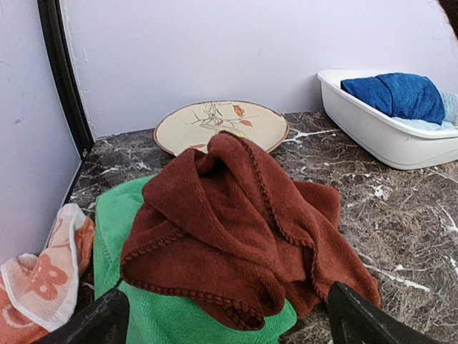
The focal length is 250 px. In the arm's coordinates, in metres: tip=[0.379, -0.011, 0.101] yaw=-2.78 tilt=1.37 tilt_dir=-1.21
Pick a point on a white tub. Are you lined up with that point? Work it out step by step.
White tub: at (401, 146)
Going straight down, the gripper lands at: (230, 327)
Offset right in the picture ≈ 0.231 m
Offset up in the picture ≈ 0.190 m
Picture right, in the arm's axes = (cos(yaw), sin(yaw)) = (cos(-2.78), sin(-2.78)) = (-0.935, -0.354)
Picture up, in the arm's axes = (-sin(yaw), cos(yaw)) = (0.354, -0.935)
Move = offset right × picture right + offset up × picture up = 0.231 × (-0.935, -0.354) + 0.190 × (0.354, -0.935) = (-0.149, -0.259) m
New position = tip + move = (0.379, -0.011) + (-0.149, -0.259) = (0.230, -0.270) m
Distance to move = √((-0.149)² + (-0.259)²) = 0.299 m
Lined up (within 0.02 m)? 0.299 ≥ 0.02, so no
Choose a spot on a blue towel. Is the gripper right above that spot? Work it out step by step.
Blue towel: at (404, 96)
Going straight down, the gripper lands at: (230, 327)
Offset right in the picture ≈ 0.268 m
Offset up in the picture ≈ 0.253 m
Picture right, in the arm's axes = (cos(yaw), sin(yaw)) = (cos(-2.78), sin(-2.78)) = (-0.935, -0.354)
Picture up, in the arm's axes = (-sin(yaw), cos(yaw)) = (0.354, -0.935)
Move = offset right × picture right + offset up × picture up = 0.268 × (-0.935, -0.354) + 0.253 × (0.354, -0.935) = (-0.161, -0.331) m
New position = tip + move = (0.379, -0.011) + (-0.161, -0.331) = (0.218, -0.342) m
Distance to move = √((-0.161)² + (-0.331)²) = 0.368 m
Lined up (within 0.02 m)? 0.368 ≥ 0.02, so no
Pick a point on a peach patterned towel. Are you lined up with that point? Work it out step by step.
Peach patterned towel: at (39, 286)
Going straight down, the gripper lands at: (230, 327)
Offset right in the picture ≈ -0.172 m
Offset up in the picture ≈ 0.029 m
Picture right, in the arm's axes = (cos(yaw), sin(yaw)) = (cos(-2.78), sin(-2.78)) = (-0.935, -0.354)
Picture up, in the arm's axes = (-sin(yaw), cos(yaw)) = (0.354, -0.935)
Move = offset right × picture right + offset up × picture up = -0.172 × (-0.935, -0.354) + 0.029 × (0.354, -0.935) = (0.171, 0.034) m
New position = tip + move = (0.379, -0.011) + (0.171, 0.034) = (0.550, 0.023) m
Distance to move = √(0.171² + 0.034²) = 0.174 m
Lined up (within 0.02 m)? 0.174 ≥ 0.02, so no
